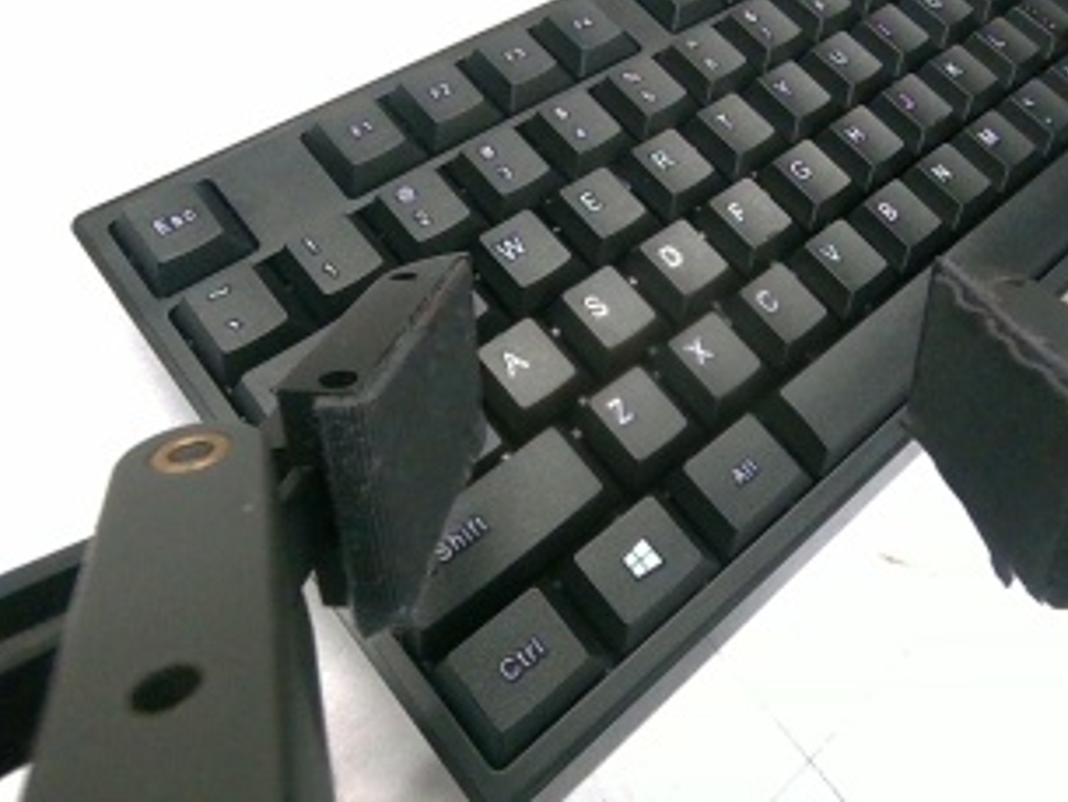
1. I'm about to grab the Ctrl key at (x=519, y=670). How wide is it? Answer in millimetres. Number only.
20
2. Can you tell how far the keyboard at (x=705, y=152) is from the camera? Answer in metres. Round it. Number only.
0.16
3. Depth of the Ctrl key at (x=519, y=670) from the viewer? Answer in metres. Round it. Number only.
0.11
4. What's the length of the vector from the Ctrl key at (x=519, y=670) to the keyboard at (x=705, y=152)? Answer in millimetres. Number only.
110
